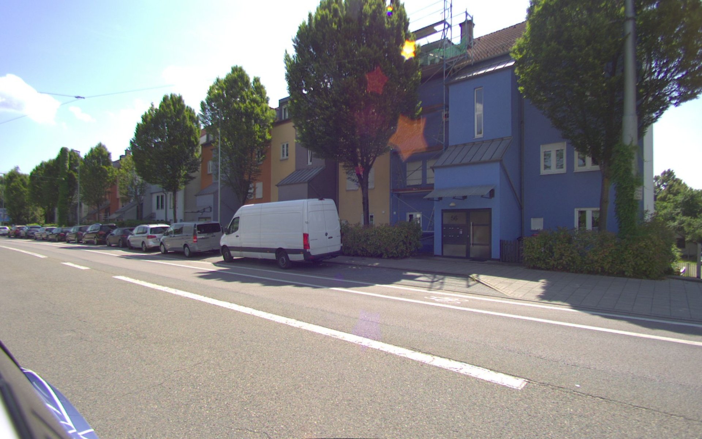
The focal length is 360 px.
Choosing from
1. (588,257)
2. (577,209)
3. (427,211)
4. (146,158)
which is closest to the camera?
(588,257)

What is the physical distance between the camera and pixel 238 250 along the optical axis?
643 inches

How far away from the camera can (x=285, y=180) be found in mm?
27285

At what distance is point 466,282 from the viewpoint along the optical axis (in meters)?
10.7

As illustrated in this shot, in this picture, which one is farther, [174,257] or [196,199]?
[196,199]

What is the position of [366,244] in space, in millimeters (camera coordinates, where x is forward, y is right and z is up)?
(16773, 985, -1189)

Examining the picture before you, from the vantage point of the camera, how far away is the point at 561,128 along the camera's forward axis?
49.9 feet

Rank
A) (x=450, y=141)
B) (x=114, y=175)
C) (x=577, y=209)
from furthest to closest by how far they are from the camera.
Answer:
(x=114, y=175)
(x=450, y=141)
(x=577, y=209)

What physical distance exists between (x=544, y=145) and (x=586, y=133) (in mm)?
3344

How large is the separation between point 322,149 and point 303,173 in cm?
638

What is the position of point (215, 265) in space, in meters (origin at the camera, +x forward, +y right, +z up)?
(16.66, -5.91, -2.09)

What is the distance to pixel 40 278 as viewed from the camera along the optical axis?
34.2 feet

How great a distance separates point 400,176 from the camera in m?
20.0

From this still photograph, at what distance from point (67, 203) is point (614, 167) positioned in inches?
2360

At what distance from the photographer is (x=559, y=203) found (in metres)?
15.2

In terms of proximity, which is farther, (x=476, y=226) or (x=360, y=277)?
(x=476, y=226)

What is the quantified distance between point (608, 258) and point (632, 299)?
9.83ft

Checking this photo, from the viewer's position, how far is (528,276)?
36.0 feet

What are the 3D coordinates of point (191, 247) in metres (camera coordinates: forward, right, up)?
(19.68, -8.34, -1.51)

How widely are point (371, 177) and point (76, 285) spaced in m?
15.6

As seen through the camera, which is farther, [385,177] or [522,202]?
[385,177]

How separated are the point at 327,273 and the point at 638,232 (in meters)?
9.64

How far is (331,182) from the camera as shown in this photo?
2335 cm
